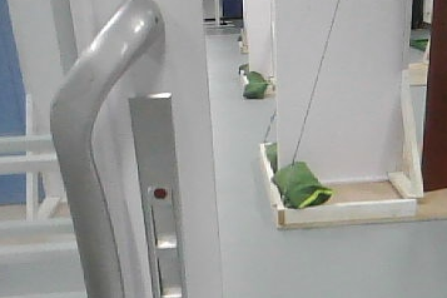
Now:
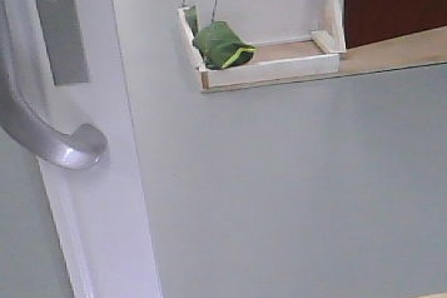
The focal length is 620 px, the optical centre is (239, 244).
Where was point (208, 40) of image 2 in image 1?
[287, 181]
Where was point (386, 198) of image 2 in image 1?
out of view
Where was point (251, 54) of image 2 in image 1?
[328, 195]
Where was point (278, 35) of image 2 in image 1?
[355, 174]
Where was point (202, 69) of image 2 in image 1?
[279, 207]
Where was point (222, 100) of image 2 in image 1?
[297, 238]
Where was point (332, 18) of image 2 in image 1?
[410, 161]
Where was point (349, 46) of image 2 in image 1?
[427, 190]
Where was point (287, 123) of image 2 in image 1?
[362, 268]
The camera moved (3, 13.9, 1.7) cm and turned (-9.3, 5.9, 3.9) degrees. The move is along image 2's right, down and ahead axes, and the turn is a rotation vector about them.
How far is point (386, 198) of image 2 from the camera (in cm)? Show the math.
Same point in image 1: out of view, so can't triangulate
Estimated depth: about 186.0 cm
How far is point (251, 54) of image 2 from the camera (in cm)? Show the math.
Same point in image 1: (328, 195)
Lens distortion: small
With the camera's turn undone = (328, 195) rotated by (9.3, -5.9, -3.9) degrees = (258, 88)
Shift in y = 88 - 54 = 34 px
Pixels from centre = 88 - 244 = -156 px
Depth = (focal length * move down - pixels from centre * move ahead) / shift = (620 * 13.9 - (-156) * 1.7) / 34 = (8618 - (-265.2)) / 34 = 8883.2 / 34 = 261.3 cm
